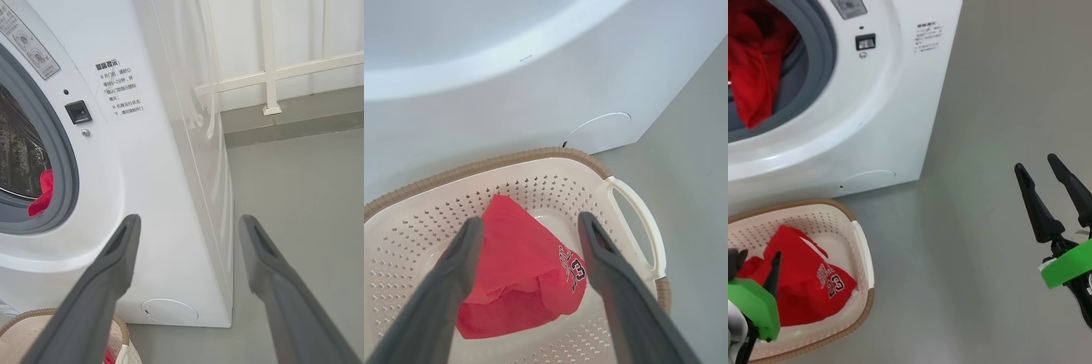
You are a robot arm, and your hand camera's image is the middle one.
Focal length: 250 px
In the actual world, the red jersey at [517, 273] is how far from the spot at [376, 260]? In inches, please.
It's about 5.7 inches.
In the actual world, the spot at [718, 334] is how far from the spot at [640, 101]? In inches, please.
It's about 13.4 inches.
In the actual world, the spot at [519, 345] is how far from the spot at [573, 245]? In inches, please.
It's about 5.6 inches.
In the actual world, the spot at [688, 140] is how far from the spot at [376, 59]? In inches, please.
It's about 19.6 inches.
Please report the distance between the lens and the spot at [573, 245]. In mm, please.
Close to 359 millimeters.
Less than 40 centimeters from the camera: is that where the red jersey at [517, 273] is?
yes
